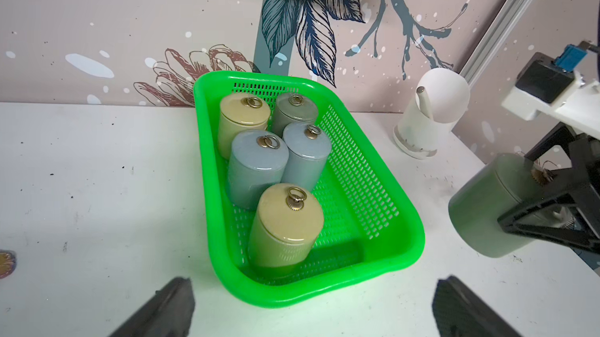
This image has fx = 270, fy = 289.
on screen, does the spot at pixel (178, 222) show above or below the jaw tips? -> above
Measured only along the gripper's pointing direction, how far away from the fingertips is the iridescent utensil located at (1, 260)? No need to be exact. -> 12 centimetres
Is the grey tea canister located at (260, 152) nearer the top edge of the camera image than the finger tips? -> yes
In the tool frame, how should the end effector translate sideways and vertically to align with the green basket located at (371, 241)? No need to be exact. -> 8 centimetres to the right / 22 centimetres down
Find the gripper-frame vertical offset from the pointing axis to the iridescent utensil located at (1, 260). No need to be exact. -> 14 centimetres down
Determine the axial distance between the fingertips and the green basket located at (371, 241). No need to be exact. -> 23 centimetres
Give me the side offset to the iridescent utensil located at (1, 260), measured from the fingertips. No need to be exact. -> 31 centimetres to the left
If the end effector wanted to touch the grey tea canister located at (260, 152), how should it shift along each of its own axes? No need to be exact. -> 7 centimetres to the left / 9 centimetres down / 25 centimetres forward
